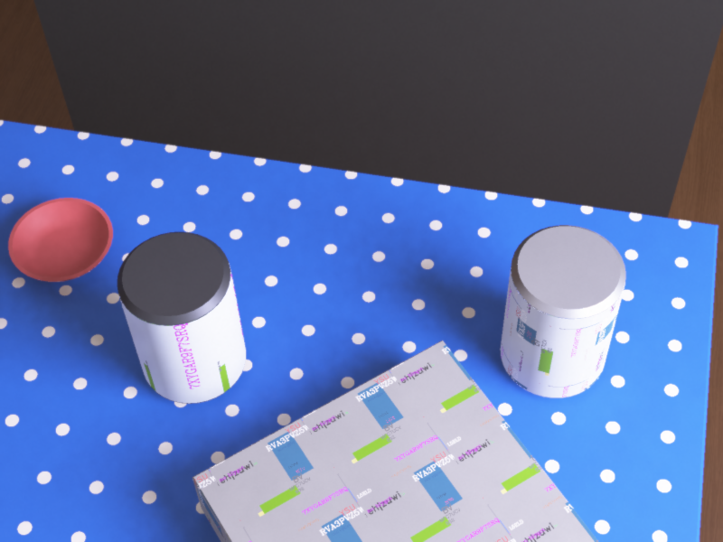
the bowl @ [61, 239] distance from viewpoint = 97.4 centimetres
front-most of the can @ [183, 316], the spot at [19, 56] = the can @ [183, 316]
foreground pick, the spot at [444, 223] vs the spot at [344, 412] = the spot at [344, 412]
the spot at [537, 253] range from camera = 82.7 centimetres
